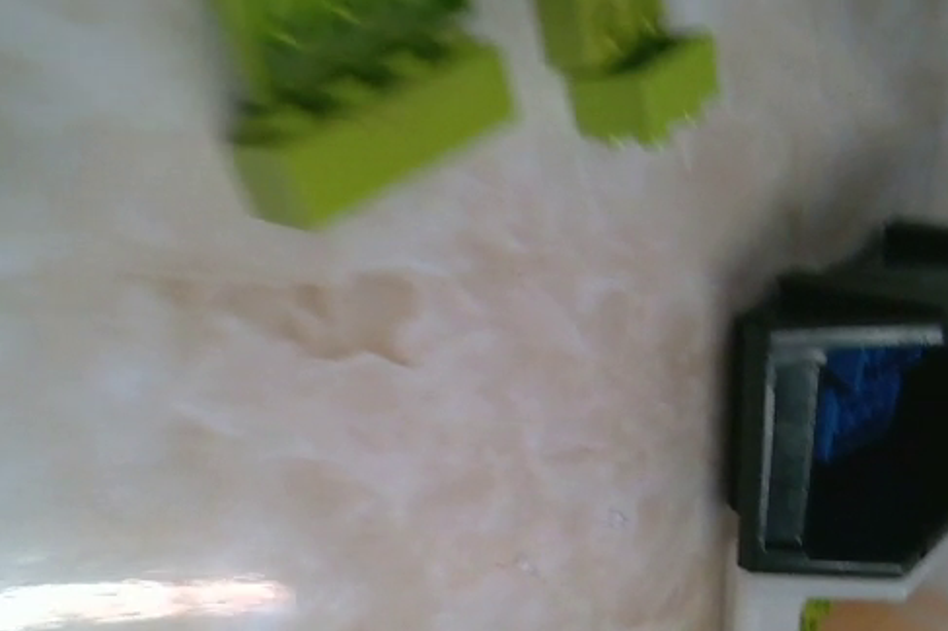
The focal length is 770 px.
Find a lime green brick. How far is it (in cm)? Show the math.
Pixel: (635, 100)
Edges: (576, 120), (714, 73)
Span in the image = √((714 - 576)² + (120 - 73)²) = 146 px
Real span ≈ 4.2 cm
Distance = focal length · real span / span in the image = 770 · 4.2 / 146 = 22.2 cm
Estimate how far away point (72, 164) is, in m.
0.16
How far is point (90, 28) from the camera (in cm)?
15.7
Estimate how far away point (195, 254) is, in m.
0.18
